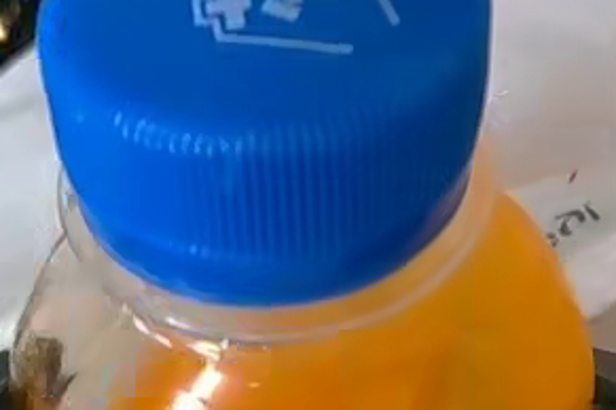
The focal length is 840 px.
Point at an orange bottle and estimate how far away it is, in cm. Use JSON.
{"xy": [303, 360], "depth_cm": 6.2}
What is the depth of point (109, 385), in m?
0.069
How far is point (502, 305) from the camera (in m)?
0.067
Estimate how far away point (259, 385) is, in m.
0.063
